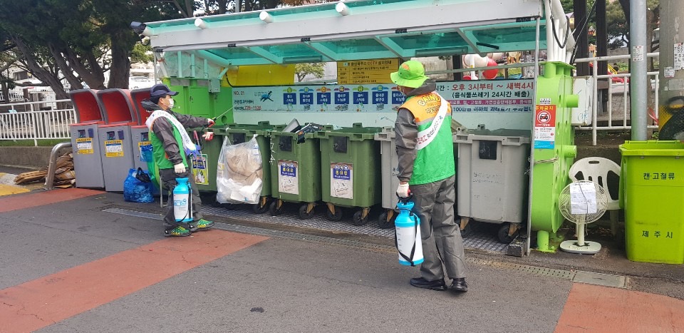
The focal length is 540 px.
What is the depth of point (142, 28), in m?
7.63
